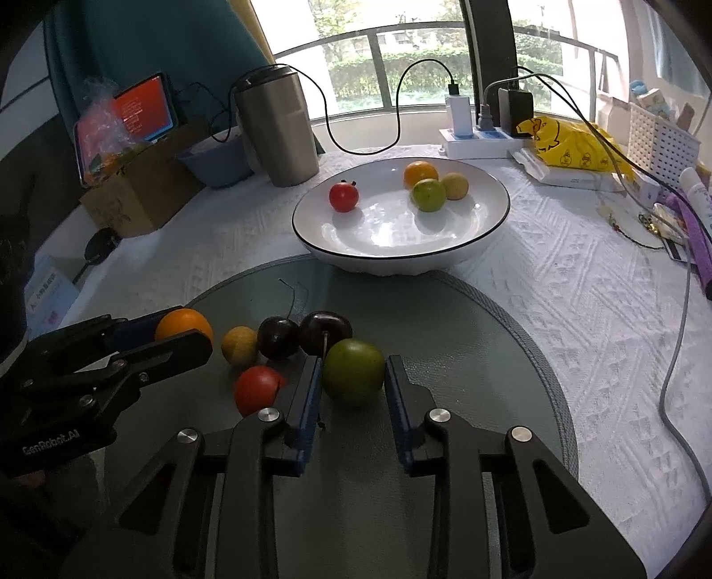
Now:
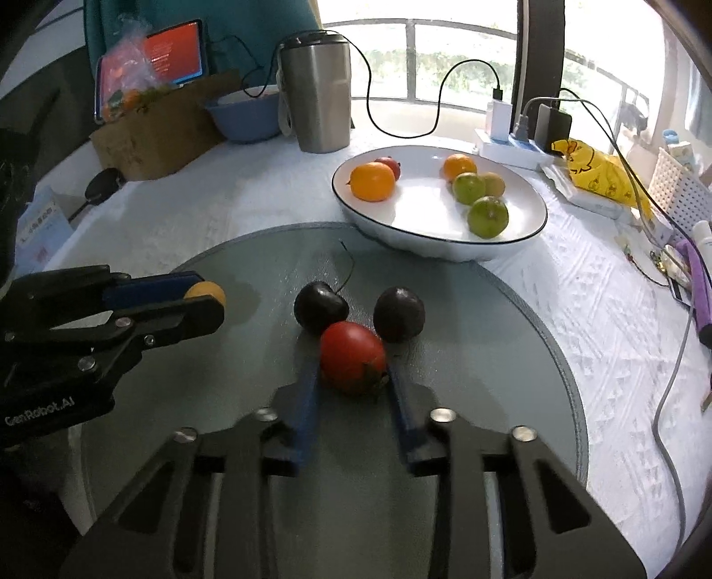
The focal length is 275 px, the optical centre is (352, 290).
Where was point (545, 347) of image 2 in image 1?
[519, 346]
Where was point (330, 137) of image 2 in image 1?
[297, 168]
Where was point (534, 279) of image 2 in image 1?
[505, 275]
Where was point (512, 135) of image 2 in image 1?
[477, 127]
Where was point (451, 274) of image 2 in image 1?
[417, 288]
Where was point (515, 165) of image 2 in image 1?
[483, 157]
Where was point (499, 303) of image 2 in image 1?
[469, 309]
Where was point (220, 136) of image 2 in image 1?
[199, 183]
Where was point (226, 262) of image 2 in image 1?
[210, 309]
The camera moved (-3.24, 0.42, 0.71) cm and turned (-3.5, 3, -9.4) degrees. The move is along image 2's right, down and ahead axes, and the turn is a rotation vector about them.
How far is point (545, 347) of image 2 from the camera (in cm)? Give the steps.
In image 1: (519, 346)
Lens distortion: too large to triangulate
Depth: about 12.7 cm
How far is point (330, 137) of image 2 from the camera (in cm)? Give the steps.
In image 1: (297, 168)
Lens distortion: too large to triangulate
Depth: about 31.1 cm
